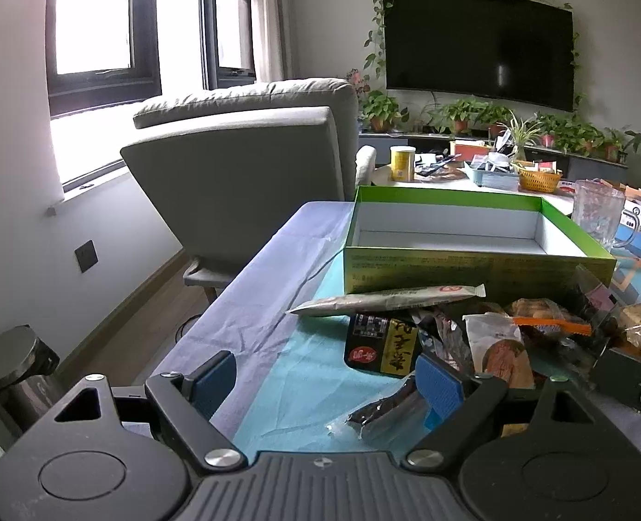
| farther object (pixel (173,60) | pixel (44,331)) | Pixel (173,60). |
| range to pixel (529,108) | 227 centimeters. |
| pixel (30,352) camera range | 58 centimeters. |
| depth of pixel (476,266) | 28 centimeters. |
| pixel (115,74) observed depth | 109 centimeters. |
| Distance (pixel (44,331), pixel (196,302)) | 62 centimeters. |
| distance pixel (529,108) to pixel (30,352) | 328 centimeters. |
